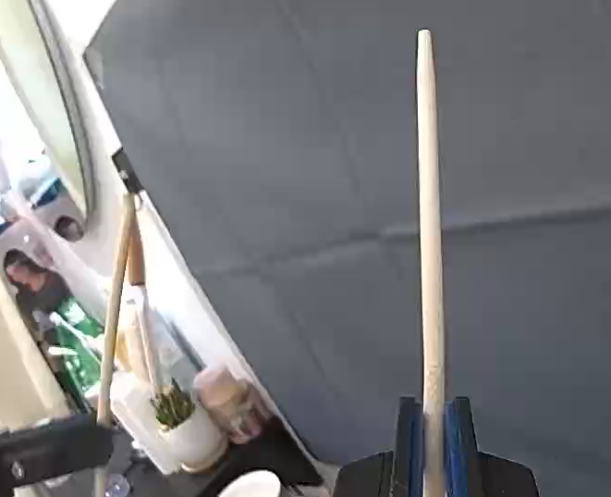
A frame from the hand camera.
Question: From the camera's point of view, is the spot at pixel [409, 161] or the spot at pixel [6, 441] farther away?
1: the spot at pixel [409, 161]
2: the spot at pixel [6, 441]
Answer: 1: the spot at pixel [409, 161]

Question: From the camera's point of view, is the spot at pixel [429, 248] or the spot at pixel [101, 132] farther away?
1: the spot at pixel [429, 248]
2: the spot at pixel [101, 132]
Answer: 2: the spot at pixel [101, 132]

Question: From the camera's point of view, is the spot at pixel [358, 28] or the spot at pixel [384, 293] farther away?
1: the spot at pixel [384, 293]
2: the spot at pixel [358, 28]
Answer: 1: the spot at pixel [384, 293]

